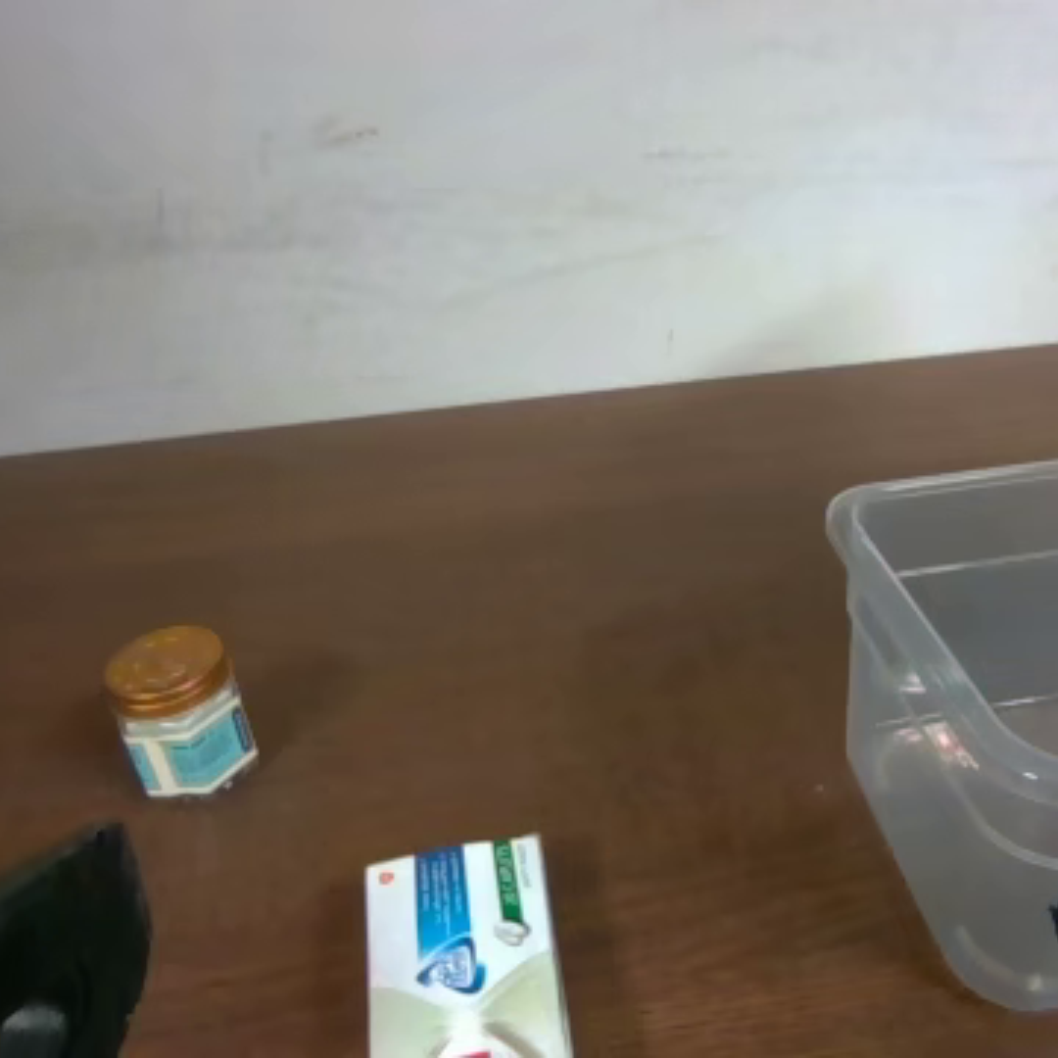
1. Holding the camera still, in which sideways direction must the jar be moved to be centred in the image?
Right.
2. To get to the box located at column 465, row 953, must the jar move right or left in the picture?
Right.
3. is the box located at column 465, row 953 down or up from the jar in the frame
Down.
